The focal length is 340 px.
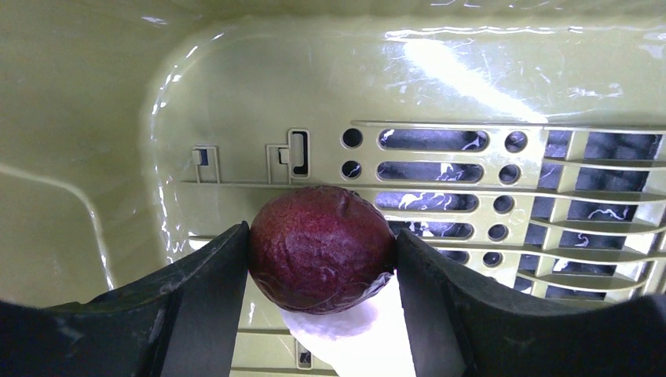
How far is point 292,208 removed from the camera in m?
0.13

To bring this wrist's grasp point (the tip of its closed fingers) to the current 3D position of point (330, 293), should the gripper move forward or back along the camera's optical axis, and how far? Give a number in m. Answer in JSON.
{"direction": "back", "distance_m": 0.027}

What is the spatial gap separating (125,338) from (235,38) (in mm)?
131

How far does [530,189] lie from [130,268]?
0.20 metres

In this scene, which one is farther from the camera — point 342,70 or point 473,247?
point 473,247

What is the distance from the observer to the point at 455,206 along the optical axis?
0.571ft

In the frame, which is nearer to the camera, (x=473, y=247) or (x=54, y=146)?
(x=54, y=146)

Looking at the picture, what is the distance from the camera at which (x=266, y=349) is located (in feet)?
0.69

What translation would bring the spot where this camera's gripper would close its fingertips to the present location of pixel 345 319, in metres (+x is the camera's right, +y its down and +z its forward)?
(0.011, 0.042, 0.012)

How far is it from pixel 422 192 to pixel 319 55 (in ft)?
0.27

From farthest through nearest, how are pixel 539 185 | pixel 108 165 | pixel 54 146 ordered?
pixel 539 185 → pixel 108 165 → pixel 54 146

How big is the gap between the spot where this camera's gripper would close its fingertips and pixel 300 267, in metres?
0.03

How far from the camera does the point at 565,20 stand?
13.5 centimetres

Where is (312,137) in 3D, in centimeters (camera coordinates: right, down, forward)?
(-0.7, -2.6, 16.4)

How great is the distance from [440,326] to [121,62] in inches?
5.60

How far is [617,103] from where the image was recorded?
0.15 m

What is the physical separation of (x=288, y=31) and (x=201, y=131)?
0.06 metres

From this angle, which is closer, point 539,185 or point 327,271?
point 327,271

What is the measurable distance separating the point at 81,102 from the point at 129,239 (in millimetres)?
70

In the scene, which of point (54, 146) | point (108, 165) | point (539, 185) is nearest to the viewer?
point (54, 146)

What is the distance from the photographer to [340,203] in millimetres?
132

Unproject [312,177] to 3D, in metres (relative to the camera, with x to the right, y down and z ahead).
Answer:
(-0.007, -0.007, 0.171)

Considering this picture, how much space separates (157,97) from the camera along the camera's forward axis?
0.522 feet

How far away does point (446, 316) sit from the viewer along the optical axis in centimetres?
8.2

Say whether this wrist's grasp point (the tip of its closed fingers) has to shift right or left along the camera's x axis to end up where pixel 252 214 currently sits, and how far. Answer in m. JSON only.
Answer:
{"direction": "left", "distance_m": 0.037}

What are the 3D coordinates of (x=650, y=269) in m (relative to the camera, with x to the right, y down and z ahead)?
(0.166, 0.040, 0.172)

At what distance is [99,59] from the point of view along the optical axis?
0.12 m
